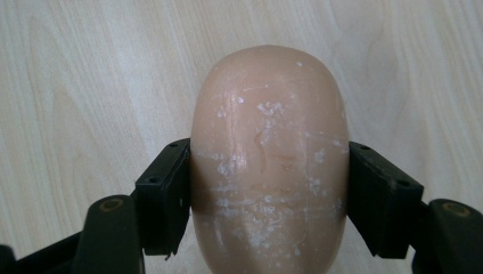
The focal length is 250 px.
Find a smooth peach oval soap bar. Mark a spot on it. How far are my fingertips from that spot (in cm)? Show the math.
Where the fingertips would meet: at (260, 151), depth ≈ 11.2 cm
Smooth peach oval soap bar: at (269, 164), depth ≈ 7.4 cm
Ahead = object depth - fingertip depth = 7.4 - 11.2 = -3.8 cm
Right of the fingertips ≈ 0.0 cm
Down from the fingertips ≈ 0.2 cm
Straight-line distance = √(ahead² + right² + down²) = √((-3.8)² + 0.0² + 0.2²) = 3.8 cm
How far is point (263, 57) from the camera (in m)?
0.08
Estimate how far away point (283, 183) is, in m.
0.07
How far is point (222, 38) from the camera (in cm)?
13.8
